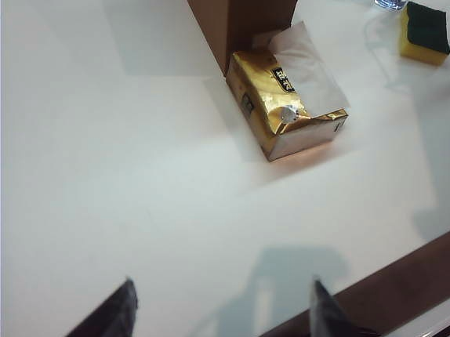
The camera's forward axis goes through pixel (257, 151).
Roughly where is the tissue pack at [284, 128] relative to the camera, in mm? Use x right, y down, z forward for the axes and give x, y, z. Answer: 31, -25, 398
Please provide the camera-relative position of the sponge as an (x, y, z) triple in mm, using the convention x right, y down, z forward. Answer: 266, -189, 571
